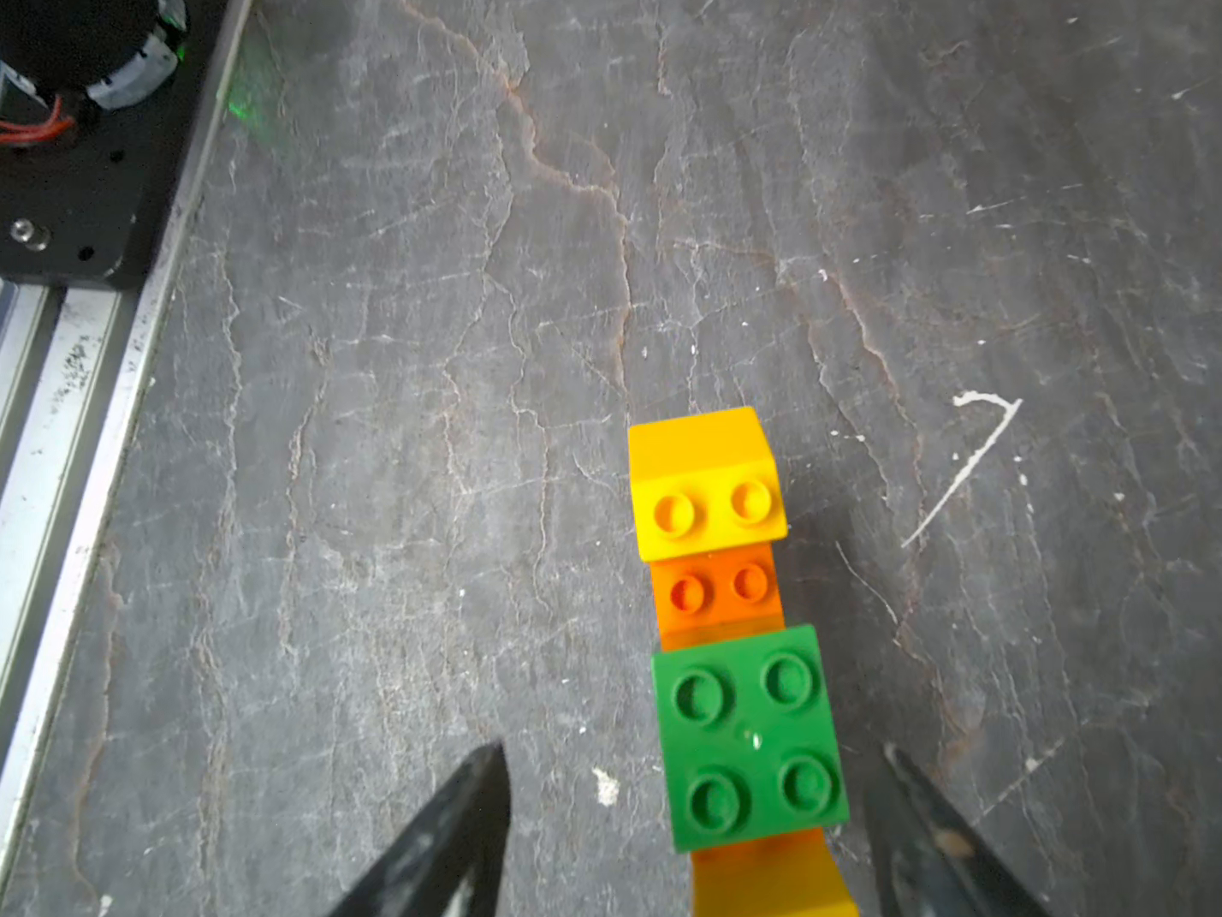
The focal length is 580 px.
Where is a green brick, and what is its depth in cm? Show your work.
Pixel: (745, 723)
Opposite edges: (663, 754), (832, 722)
Apparent size = √((832 − 663)² + (754 − 722)²) = 172 px
Actual size ≈ 3.1 cm
Distance = focal length × actual size ÷ apparent size = 580 × 3.1 ÷ 172 = 10.5 cm
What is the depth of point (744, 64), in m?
0.24
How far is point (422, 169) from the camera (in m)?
0.23
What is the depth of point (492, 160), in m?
0.23
